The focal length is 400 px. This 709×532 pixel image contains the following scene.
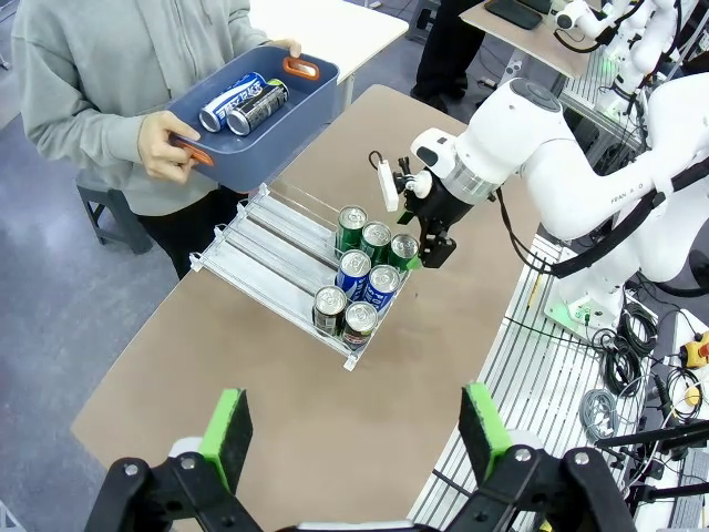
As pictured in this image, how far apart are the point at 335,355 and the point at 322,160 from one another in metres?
0.475

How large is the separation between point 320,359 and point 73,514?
4.726 ft

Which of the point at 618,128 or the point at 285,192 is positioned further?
the point at 618,128

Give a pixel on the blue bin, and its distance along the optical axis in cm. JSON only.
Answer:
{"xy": [301, 114], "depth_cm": 60.1}

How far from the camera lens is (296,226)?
831mm

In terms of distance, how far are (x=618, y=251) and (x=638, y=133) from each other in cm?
118.3

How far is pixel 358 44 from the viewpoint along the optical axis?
1.223 m

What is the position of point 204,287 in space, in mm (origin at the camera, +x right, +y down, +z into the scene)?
(-301, 37, 747)

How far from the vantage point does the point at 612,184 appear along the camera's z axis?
1.403 feet

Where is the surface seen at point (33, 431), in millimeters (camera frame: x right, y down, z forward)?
(-1421, 716, 1222)

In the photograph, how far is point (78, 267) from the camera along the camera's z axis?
64.15 inches

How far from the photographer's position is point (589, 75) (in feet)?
5.665

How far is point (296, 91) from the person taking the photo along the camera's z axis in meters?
0.704

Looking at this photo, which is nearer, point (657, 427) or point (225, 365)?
point (225, 365)

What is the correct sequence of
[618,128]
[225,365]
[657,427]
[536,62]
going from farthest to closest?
[536,62]
[618,128]
[657,427]
[225,365]

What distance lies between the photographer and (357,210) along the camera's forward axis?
703mm

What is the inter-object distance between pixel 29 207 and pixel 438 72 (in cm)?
260.2

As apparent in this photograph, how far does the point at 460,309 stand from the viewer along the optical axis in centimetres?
79.5
